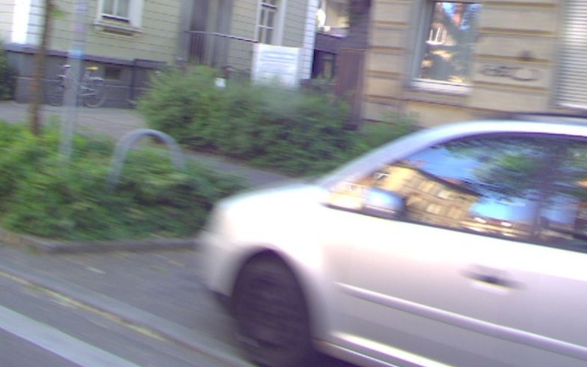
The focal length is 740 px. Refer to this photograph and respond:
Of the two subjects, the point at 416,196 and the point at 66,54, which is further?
the point at 66,54

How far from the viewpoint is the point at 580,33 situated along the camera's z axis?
9.97m

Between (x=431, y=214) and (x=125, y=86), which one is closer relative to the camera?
(x=431, y=214)

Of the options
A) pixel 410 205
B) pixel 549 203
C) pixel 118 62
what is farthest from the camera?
pixel 118 62

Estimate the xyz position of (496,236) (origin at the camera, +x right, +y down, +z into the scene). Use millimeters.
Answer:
(1435, 360, 5143)

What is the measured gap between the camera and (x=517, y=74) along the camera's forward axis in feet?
33.7

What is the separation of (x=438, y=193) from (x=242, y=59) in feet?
64.8

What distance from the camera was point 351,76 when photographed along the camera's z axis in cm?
1200

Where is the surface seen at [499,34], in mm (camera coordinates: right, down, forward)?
(3030, -2102, 10478)

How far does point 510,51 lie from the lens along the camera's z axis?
33.9ft

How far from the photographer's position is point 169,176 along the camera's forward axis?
7.05 m

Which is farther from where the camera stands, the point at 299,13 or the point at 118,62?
the point at 299,13

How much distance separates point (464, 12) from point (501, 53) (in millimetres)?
1383

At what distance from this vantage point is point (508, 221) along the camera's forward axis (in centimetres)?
510

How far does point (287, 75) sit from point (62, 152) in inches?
214

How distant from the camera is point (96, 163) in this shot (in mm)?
7179

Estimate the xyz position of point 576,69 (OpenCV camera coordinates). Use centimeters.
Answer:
(402, -155, 1005)

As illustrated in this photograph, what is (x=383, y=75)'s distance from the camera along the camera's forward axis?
11647 mm

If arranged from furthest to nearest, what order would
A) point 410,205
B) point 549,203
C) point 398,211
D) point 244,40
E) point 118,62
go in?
point 244,40 > point 118,62 > point 410,205 > point 398,211 > point 549,203

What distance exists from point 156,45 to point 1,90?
4.50 m

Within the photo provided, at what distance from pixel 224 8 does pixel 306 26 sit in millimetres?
4176

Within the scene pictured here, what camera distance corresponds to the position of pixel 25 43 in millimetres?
17249

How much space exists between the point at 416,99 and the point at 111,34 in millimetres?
10422
